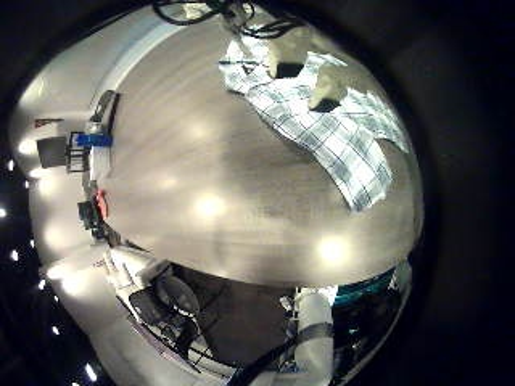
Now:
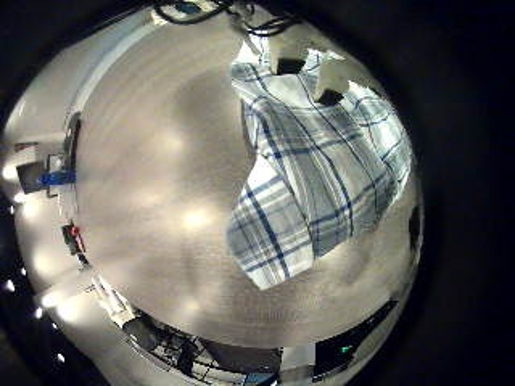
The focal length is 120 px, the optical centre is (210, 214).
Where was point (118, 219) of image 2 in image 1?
[174, 158]
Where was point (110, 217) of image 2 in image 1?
[163, 160]
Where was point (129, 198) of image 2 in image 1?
[193, 138]
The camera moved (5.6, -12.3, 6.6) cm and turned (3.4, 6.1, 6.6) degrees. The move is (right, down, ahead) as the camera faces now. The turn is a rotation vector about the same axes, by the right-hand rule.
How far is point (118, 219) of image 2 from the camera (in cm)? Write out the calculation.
In image 1: (174, 158)
Lens distortion: too large to triangulate
Estimated depth ≈ 21.3 cm
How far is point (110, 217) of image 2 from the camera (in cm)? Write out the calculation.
In image 1: (163, 160)
Lens distortion: too large to triangulate
Estimated depth ≈ 23.1 cm
